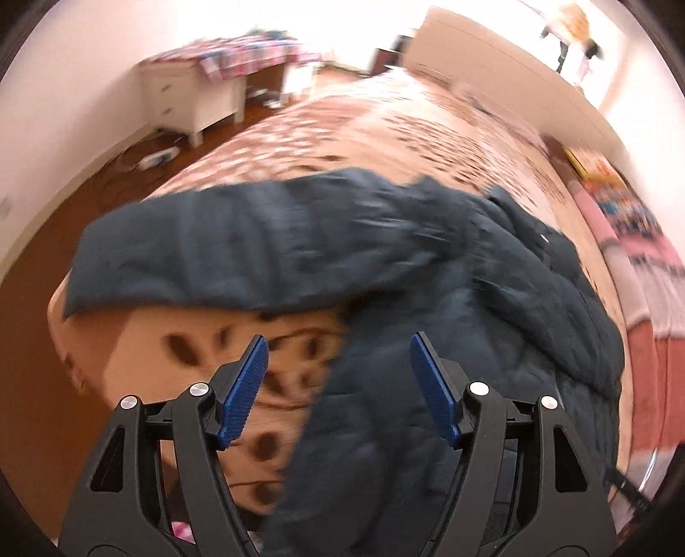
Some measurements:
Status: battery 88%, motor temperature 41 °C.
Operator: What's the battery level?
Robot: 88%
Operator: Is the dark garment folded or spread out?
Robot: Spread out
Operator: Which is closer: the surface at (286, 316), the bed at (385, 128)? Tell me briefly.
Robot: The surface at (286, 316), it seems.
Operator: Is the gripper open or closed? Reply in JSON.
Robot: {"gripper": "open"}
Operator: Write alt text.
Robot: A gripper reaches toward a dark garment spread out on a bed with a patterned sheet.
